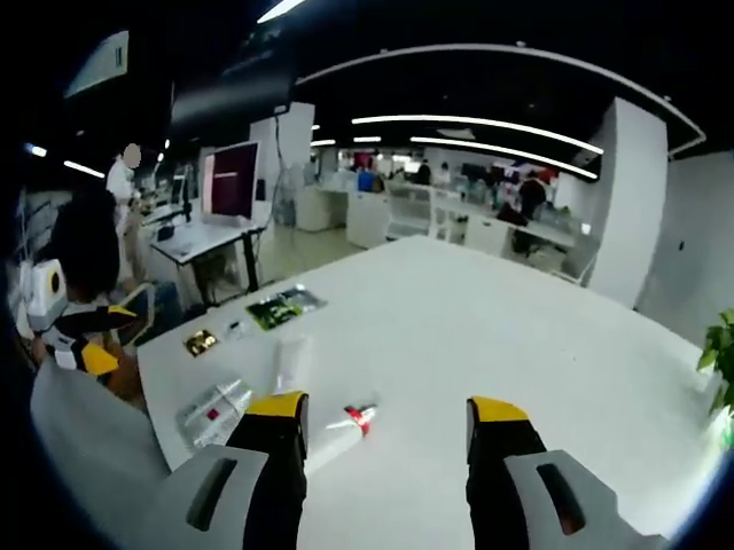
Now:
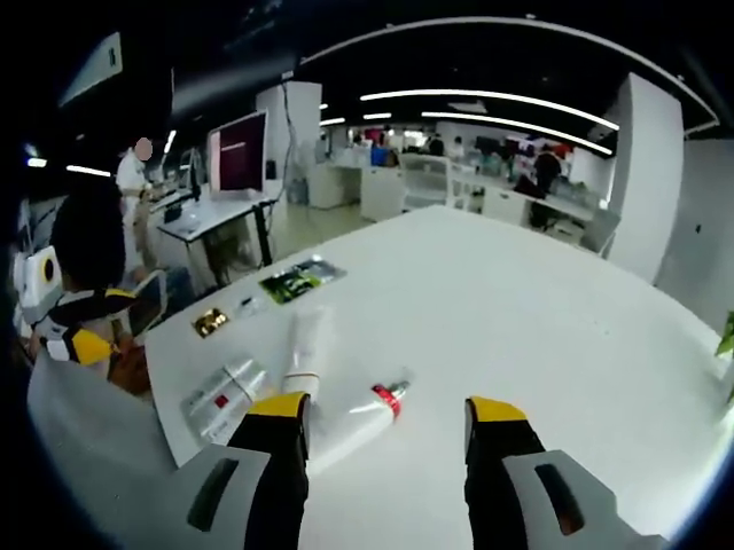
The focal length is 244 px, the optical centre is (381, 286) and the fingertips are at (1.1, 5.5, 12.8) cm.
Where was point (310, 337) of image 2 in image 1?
[293, 362]
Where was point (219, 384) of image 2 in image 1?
[211, 399]
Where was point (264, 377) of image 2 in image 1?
[251, 396]
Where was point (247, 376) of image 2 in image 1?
[236, 394]
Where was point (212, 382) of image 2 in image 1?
[204, 397]
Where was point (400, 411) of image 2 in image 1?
[369, 430]
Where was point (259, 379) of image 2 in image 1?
[247, 397]
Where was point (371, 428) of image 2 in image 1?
[341, 444]
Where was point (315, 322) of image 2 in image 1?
[298, 349]
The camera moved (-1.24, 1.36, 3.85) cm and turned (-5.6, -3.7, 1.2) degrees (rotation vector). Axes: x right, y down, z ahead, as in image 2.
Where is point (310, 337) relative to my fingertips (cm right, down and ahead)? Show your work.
In image 1: (293, 362)
Lens distortion: small
With the camera's turn undone = (293, 362) rotated by (5.6, 3.7, -1.2) degrees = (314, 337)
Shift in x = 314 - 310 = 4 px, too small to triangulate
Estimated depth: about 31.3 cm
Right of the camera: about -9.6 cm
Down from the camera: about 6.8 cm
Offset = (right, down, depth) - fingertips = (-9.6, 6.8, 31.3) - (1.1, 5.5, 12.8) = (-10.7, 1.3, 18.5) cm
Between the fingers? no
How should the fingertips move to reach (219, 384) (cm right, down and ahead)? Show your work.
In image 1: (211, 399)
Lens distortion: too large to triangulate
Estimated depth: about 22.4 cm
Right of the camera: about -19.2 cm
Down from the camera: about 11.6 cm
Offset = (right, down, depth) - fingertips = (-19.2, 11.6, 22.4) - (1.1, 5.5, 12.8) = (-20.3, 6.1, 9.6) cm
Between the fingers? no
